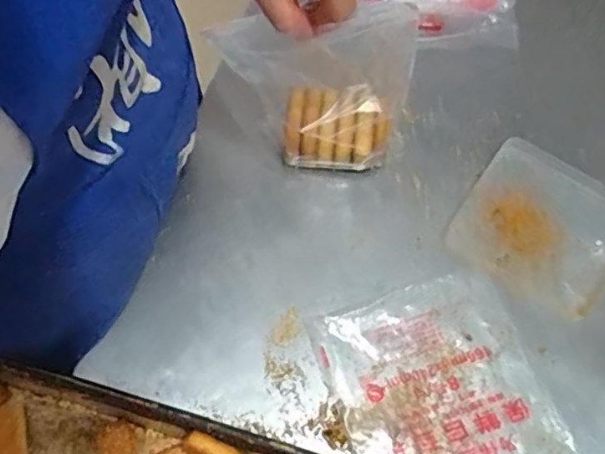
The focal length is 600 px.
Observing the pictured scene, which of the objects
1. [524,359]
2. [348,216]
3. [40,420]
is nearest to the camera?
[40,420]

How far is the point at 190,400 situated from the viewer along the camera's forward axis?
0.499 metres

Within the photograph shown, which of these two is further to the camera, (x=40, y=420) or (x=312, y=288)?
(x=312, y=288)

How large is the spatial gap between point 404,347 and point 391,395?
4.5 centimetres

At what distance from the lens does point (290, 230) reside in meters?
0.579

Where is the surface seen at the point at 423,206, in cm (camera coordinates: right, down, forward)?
(11.3, -1.8, 58.8)

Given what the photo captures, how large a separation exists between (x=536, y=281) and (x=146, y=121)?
36.9cm

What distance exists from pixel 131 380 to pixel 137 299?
0.240ft

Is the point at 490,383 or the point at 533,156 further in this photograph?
the point at 533,156

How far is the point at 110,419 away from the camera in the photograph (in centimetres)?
48.4

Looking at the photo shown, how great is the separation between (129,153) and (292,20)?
141 mm

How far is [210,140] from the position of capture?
597 millimetres

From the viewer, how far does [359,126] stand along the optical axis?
56.3 cm

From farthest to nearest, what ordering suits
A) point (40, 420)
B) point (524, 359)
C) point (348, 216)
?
point (348, 216) > point (524, 359) > point (40, 420)

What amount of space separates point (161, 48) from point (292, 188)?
20.2 centimetres

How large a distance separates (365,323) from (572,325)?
18.4cm

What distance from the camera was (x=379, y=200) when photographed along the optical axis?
1.947 feet

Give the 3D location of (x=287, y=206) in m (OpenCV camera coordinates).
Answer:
(-0.016, -0.018, 0.589)

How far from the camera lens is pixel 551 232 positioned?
57.4cm

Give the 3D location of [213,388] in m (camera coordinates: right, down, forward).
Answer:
(-0.078, 0.141, 0.505)

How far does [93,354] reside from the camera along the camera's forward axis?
499 millimetres

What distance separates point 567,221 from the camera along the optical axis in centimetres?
58.1
